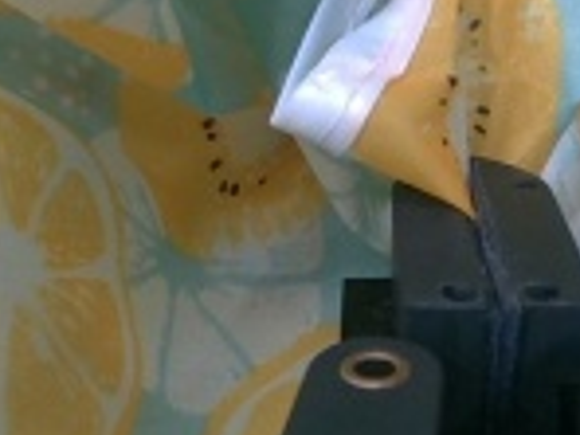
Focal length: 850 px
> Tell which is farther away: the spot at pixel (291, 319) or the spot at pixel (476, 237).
The spot at pixel (291, 319)
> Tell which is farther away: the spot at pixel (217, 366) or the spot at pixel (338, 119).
The spot at pixel (217, 366)
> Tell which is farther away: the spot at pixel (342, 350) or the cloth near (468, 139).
The cloth near (468, 139)
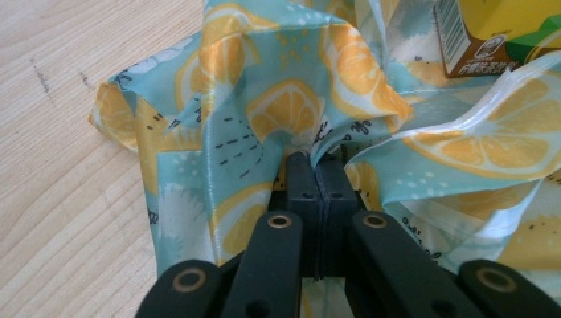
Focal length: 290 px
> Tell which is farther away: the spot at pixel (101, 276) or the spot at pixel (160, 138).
The spot at pixel (101, 276)
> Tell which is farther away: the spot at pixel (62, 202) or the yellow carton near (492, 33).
The spot at pixel (62, 202)
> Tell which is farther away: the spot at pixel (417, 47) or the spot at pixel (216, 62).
The spot at pixel (417, 47)
